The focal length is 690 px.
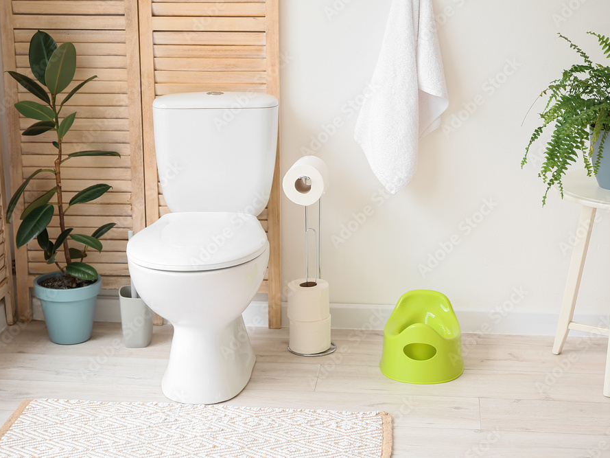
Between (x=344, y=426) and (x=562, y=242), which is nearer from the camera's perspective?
(x=344, y=426)

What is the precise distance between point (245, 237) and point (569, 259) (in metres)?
1.13

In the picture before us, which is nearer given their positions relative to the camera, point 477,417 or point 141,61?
point 477,417

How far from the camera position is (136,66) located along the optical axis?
2229 mm

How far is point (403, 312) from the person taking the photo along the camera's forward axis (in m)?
2.24

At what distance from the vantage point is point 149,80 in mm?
2230

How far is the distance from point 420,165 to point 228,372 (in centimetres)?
91

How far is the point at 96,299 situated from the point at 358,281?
94cm

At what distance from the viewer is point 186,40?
7.19ft

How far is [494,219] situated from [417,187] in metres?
0.28

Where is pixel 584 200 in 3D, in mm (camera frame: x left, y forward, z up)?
(-740, 1826, 76)

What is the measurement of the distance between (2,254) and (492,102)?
5.66 feet

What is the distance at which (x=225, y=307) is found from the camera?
1.84 meters

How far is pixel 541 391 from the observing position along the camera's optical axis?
2.02 metres

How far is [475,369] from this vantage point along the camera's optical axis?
7.06 feet

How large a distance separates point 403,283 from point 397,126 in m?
0.58

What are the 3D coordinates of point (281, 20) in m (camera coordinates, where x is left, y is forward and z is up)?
(0.07, 2.18, 0.66)

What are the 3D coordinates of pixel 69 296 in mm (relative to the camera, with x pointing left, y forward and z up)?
(779, 2254, -223)

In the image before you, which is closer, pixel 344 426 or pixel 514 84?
pixel 344 426

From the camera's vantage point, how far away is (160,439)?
1.79m

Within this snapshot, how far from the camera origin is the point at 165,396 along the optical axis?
6.55 ft
